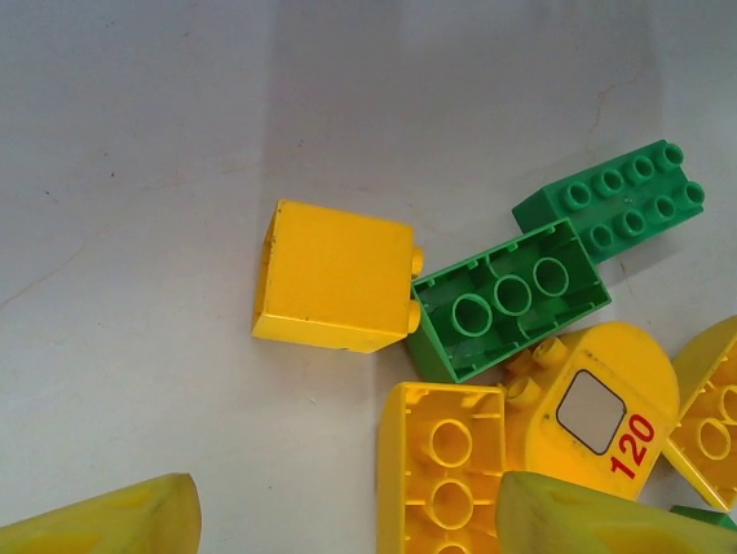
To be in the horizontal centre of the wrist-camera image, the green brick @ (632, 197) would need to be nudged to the left.
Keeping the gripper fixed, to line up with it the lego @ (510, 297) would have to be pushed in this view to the left.
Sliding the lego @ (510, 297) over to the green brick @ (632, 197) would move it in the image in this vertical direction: up.
